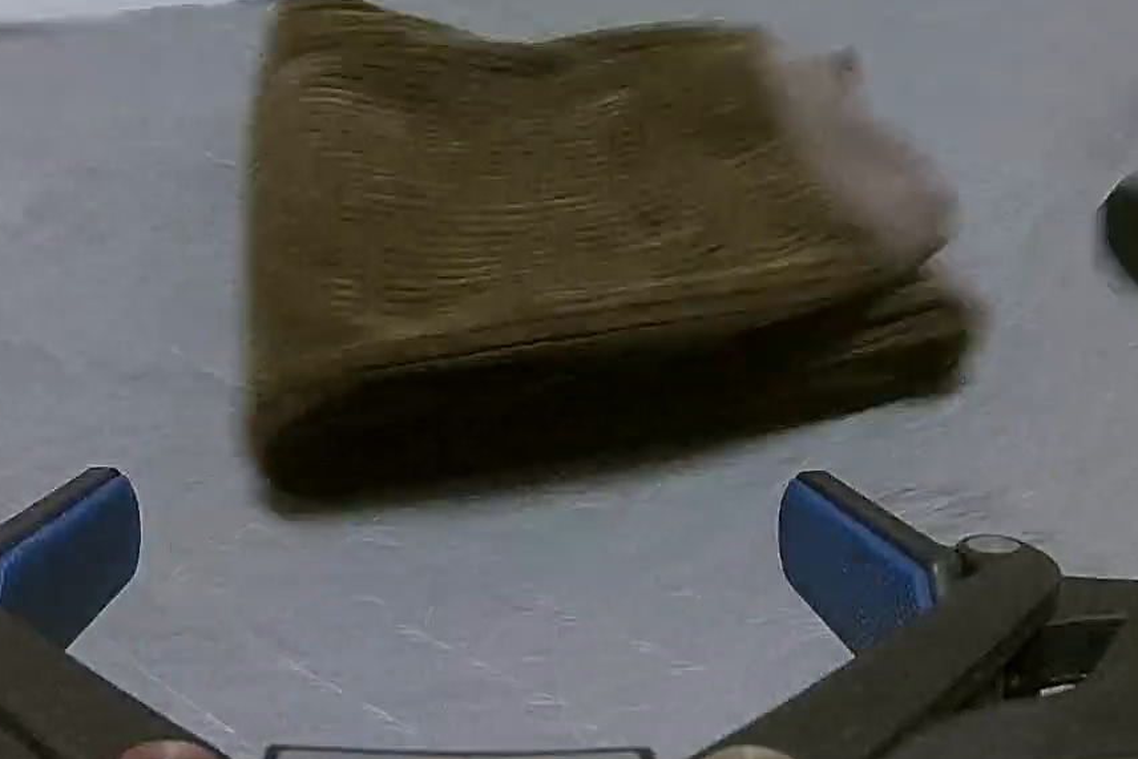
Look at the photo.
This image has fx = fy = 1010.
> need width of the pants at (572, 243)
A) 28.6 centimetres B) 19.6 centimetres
A)
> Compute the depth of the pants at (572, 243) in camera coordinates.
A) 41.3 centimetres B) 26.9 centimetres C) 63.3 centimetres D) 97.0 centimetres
A)
